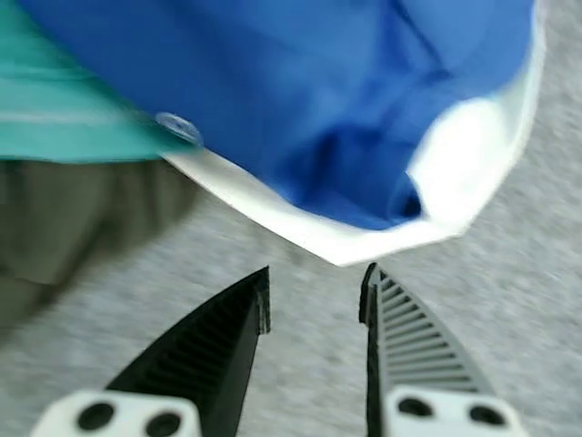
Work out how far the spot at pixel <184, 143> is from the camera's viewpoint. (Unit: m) 0.152m
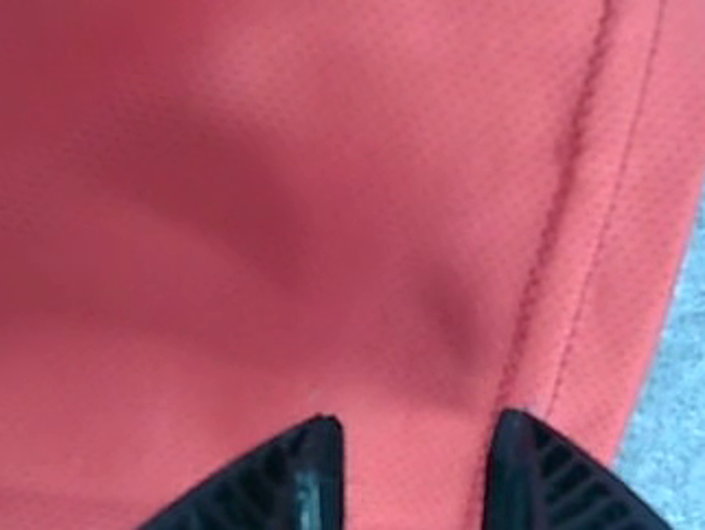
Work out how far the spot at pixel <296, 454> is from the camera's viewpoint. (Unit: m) 0.117m
